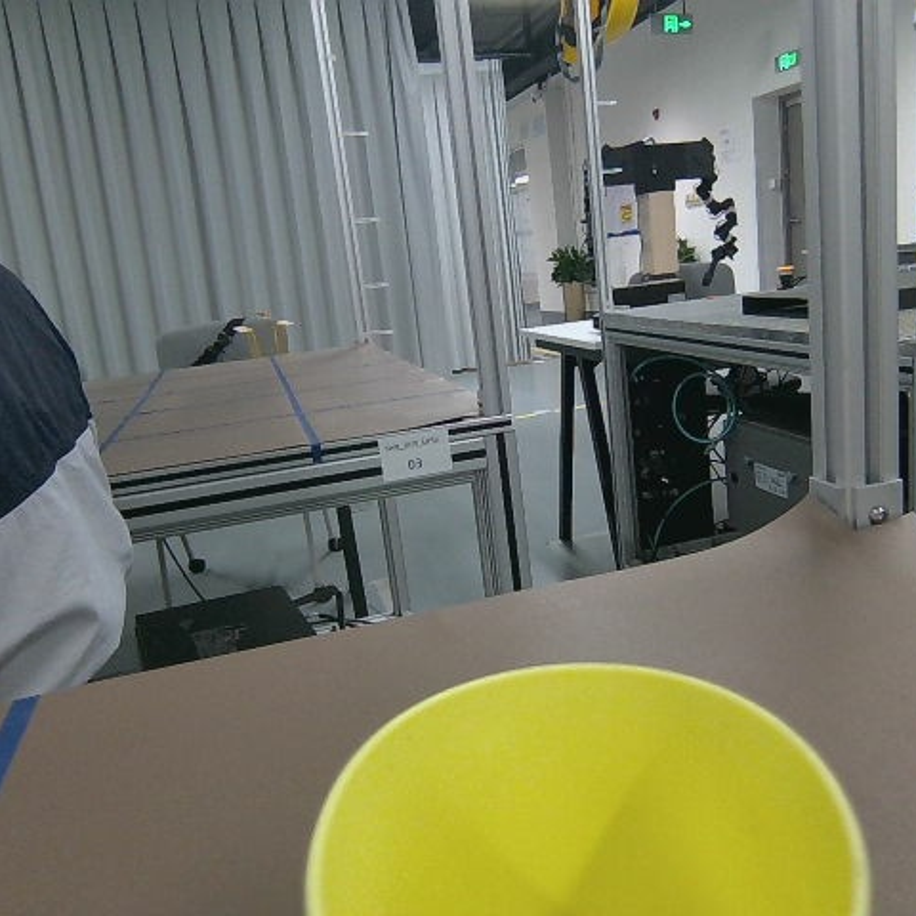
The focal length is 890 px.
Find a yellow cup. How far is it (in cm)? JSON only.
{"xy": [563, 791], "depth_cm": 18.8}
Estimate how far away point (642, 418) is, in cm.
242.9
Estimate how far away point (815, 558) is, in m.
0.418
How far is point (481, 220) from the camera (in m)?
0.996
